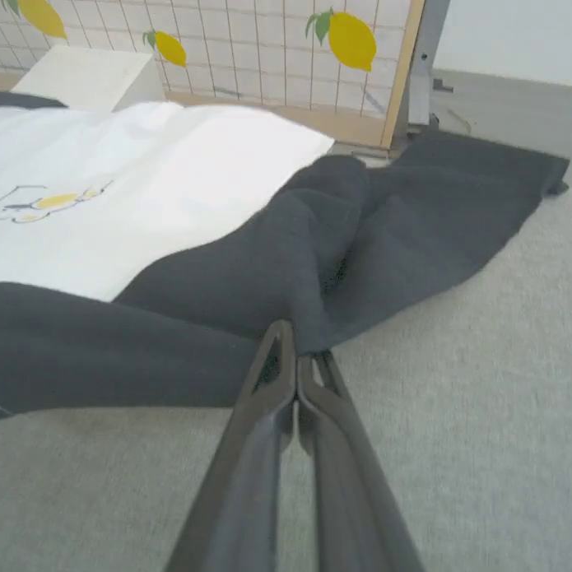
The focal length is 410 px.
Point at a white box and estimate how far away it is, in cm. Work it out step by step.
Pixel: (92, 77)
Endpoints: (28, 71), (162, 86)
Apparent size = √((162 - 28)² + (86 - 71)²) = 135 px
Actual size ≈ 25.3 cm
Depth = focal length × actual size / apparent size = 410 × 25.3 / 135 = 76.8 cm
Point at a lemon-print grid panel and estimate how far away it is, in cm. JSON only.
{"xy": [215, 48], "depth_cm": 73.7}
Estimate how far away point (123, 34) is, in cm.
75.5
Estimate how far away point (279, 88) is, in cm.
77.5
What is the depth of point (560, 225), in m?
0.265
